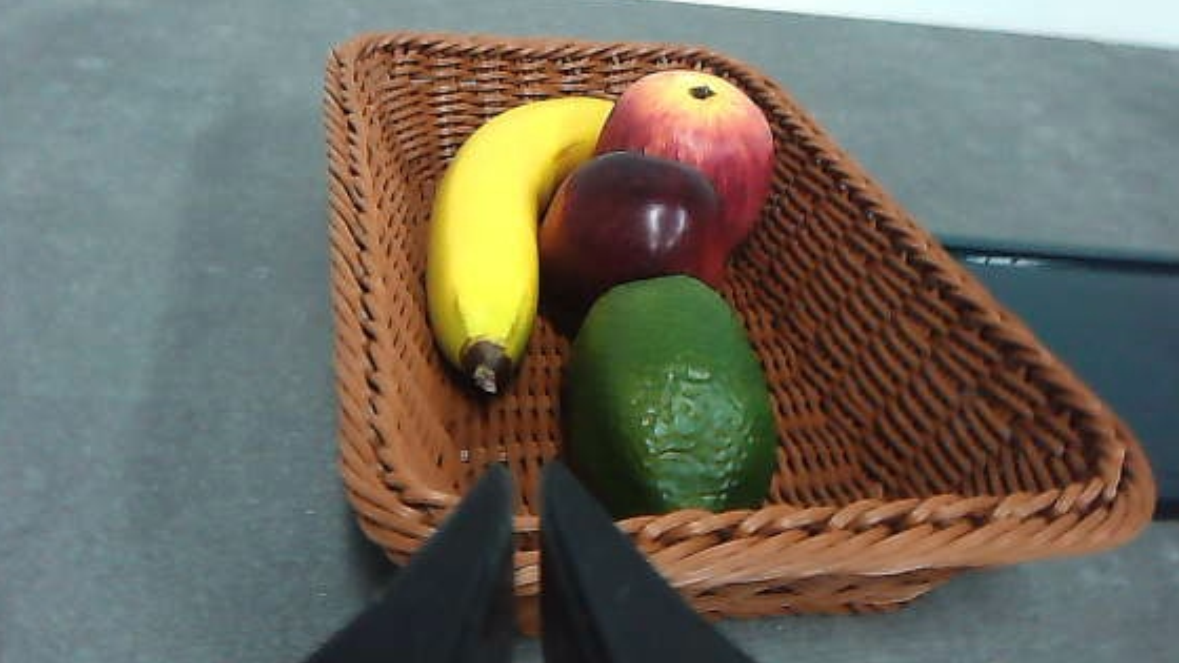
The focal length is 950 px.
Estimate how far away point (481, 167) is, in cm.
35.6
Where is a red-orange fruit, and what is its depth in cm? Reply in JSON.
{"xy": [691, 135], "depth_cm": 35.3}
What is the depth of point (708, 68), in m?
0.452
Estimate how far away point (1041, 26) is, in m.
0.804
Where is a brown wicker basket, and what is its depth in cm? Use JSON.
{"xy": [891, 367], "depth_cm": 31.2}
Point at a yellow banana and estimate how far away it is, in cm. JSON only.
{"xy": [493, 230], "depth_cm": 32.4}
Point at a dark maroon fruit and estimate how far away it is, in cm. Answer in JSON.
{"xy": [632, 222], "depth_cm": 31.4}
